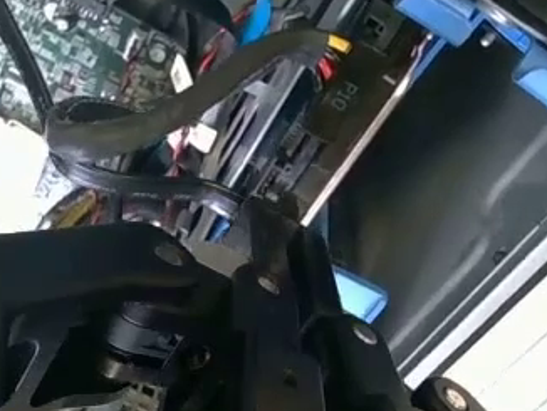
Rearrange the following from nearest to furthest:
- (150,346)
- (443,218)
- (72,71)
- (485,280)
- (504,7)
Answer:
(150,346) < (504,7) < (485,280) < (443,218) < (72,71)

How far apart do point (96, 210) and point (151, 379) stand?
0.557 feet

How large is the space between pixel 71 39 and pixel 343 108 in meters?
0.18

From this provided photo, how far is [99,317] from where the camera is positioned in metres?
0.10

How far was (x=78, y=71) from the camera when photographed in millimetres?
303

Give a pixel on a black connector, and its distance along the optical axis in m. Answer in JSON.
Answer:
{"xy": [349, 62], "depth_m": 0.154}

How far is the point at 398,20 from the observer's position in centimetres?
15.2

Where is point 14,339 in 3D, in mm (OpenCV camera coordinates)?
(-33, 17, 83)

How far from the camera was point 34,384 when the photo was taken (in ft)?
0.30

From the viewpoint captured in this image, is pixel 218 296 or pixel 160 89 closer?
pixel 218 296

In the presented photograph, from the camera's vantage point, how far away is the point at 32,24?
0.29m

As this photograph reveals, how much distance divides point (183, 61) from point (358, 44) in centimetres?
14.0

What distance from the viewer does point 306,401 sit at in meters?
0.09

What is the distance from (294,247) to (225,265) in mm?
20

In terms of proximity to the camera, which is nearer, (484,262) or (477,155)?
(484,262)

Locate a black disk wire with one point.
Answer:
[108,123]

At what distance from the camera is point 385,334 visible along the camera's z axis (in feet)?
0.69

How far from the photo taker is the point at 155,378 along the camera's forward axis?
0.11 metres

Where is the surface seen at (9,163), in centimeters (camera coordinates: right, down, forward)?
(-12.9, -2.0, 32.3)
